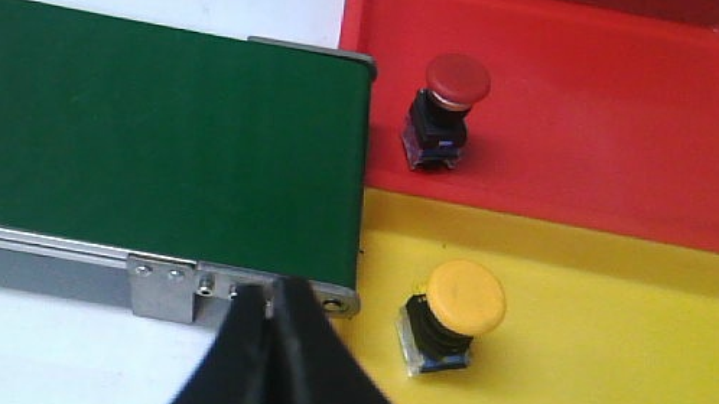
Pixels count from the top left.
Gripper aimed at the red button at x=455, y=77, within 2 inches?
nope

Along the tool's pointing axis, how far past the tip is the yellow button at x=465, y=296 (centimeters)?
19.1

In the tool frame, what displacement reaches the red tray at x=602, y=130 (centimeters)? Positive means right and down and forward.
(22.7, 9.6, 37.5)

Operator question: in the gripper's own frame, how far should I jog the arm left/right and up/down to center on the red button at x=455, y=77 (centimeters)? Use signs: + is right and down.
(10.2, 3.7)

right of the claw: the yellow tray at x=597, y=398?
yep

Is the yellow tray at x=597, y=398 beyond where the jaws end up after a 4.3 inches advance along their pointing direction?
yep

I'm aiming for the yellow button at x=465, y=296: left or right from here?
right

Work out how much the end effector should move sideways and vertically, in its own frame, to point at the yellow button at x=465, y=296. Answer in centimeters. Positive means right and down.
(8.7, 11.4)

